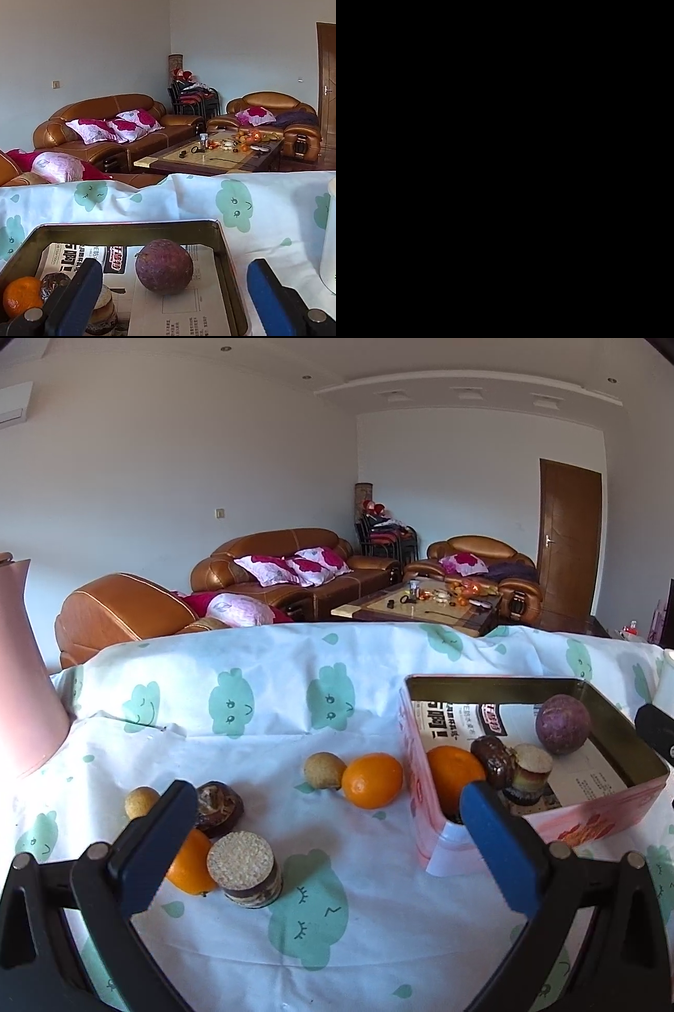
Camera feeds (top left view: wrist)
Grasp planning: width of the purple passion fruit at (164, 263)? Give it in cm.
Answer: 4.9 cm
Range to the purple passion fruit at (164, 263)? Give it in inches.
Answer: 8.1 in
